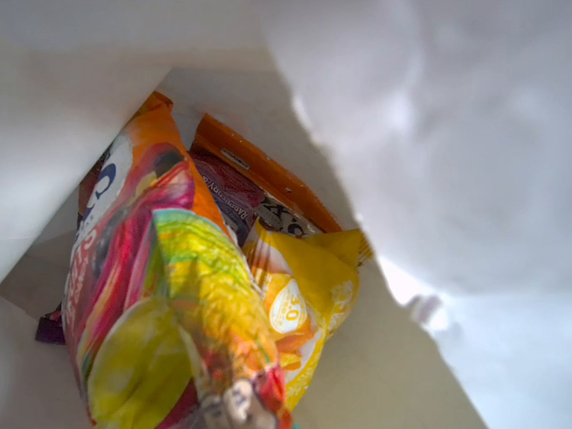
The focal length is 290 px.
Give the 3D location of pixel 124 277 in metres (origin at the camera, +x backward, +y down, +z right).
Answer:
(-0.090, 0.020, -0.056)

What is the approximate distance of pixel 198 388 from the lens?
0.07m

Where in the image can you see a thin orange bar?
(266,168)

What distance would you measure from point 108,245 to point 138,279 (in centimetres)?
2.0

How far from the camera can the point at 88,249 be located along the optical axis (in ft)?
0.33

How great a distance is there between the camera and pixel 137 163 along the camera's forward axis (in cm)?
10.9

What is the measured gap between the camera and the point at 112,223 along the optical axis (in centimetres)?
9.9

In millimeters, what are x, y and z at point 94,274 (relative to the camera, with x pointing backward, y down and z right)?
(-95, 20, -70)

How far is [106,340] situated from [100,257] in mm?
28

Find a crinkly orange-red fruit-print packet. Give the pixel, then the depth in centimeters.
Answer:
[172,299], 7.9 centimeters

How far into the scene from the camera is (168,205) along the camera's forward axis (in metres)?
0.10

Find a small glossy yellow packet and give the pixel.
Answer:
(310, 291)

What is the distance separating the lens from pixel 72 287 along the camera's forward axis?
0.324 feet

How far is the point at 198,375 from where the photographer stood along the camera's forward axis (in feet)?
0.23

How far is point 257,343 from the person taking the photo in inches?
2.94

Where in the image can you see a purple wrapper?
[226,193]
